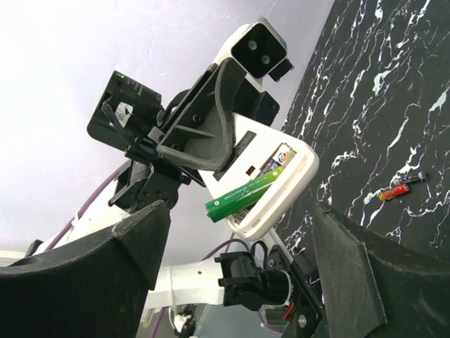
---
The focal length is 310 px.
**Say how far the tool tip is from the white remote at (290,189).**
Something like 1.1 in.

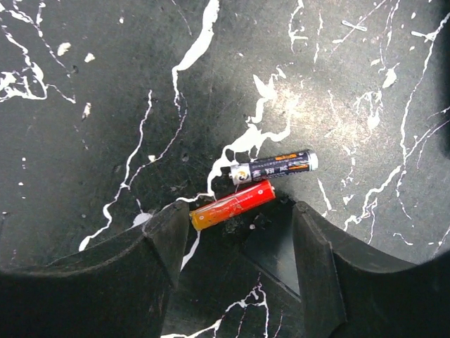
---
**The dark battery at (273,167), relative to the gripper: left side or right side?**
Right!

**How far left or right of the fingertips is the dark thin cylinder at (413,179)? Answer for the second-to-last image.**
Roughly 8.5 in right.

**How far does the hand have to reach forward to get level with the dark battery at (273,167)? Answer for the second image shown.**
About 0.5 in along the axis.

